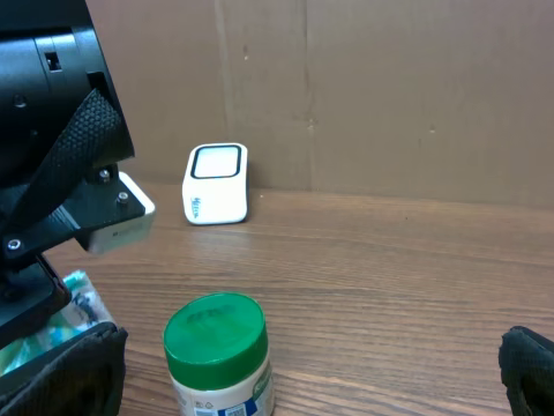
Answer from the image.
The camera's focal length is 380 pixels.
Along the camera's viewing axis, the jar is 0.233 meters out.
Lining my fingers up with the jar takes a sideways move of 0.067 meters left.
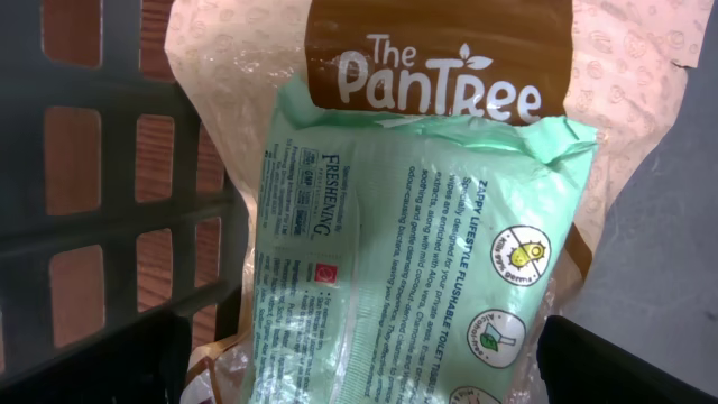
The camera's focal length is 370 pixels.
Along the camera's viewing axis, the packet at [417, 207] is 0.082 meters out.
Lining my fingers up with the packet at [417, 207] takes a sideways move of 0.014 meters right.
